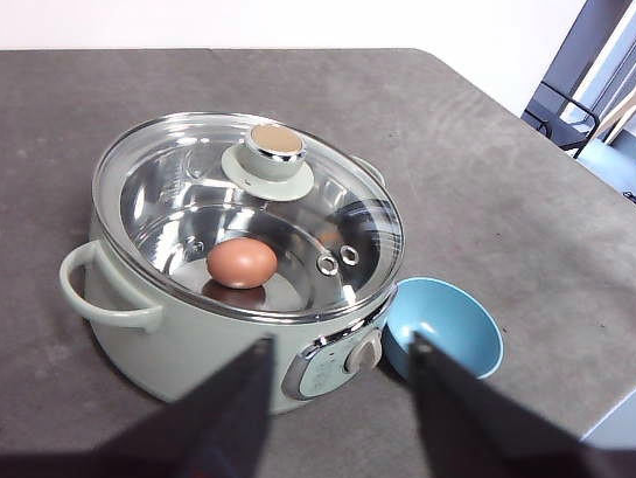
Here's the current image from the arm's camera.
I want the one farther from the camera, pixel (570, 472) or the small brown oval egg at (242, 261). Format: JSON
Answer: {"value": "small brown oval egg at (242, 261)"}
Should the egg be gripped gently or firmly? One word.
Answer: Gently
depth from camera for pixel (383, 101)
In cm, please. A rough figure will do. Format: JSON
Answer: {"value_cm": 93}
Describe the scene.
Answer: A pale green electric cooking pot with a clear lid sits on a dark grey tabletop, with a brown egg visible inside it. A light blue bowl rests beside the pot. Blurry dark gripper fingers appear at the bottom of the view.
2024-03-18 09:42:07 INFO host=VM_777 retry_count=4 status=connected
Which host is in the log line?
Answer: The host is VM_777.
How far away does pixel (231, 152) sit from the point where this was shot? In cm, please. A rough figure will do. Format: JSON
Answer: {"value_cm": 40}
